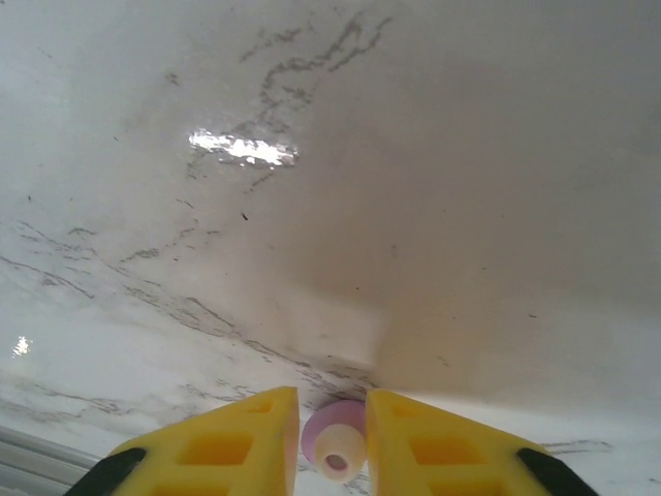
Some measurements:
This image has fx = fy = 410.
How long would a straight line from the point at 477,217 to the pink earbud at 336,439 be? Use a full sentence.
The real-world distance between the point at 477,217 and the pink earbud at 336,439 is approximately 0.062 m.

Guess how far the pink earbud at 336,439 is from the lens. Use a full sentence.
The distance from the camera to the pink earbud at 336,439 is 0.095 m.

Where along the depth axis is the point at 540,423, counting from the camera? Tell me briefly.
The point at 540,423 is at a depth of 0.094 m.

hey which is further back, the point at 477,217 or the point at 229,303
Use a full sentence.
Of the point at 477,217 and the point at 229,303, the one with the larger depth is the point at 229,303.

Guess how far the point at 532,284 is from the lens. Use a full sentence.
The picture puts the point at 532,284 at a depth of 0.073 m.

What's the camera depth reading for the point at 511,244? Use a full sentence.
The camera is separated from the point at 511,244 by 0.069 m.

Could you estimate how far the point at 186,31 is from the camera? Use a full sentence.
Along the camera's viewing axis, the point at 186,31 is 0.061 m out.

